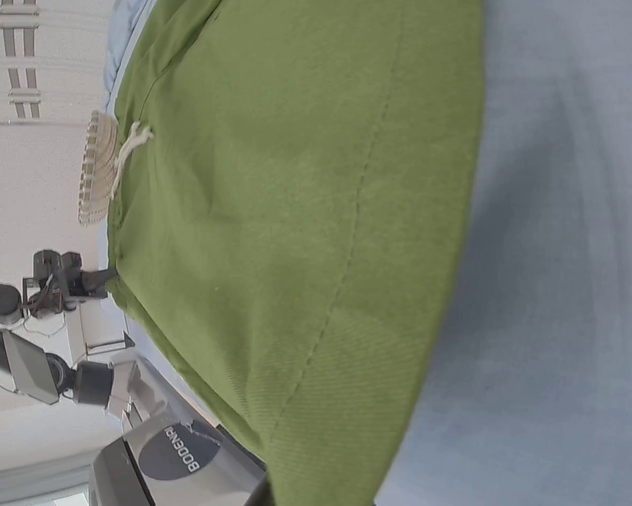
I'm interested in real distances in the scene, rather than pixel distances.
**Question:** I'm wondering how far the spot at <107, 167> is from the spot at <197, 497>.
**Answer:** ~587 mm

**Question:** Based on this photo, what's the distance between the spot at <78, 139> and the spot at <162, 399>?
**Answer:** ~3015 mm

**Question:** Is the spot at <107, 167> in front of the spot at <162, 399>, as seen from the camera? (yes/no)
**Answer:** no

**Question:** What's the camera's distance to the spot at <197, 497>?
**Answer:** ~154 mm

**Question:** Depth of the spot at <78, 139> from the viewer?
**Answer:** ~2107 mm

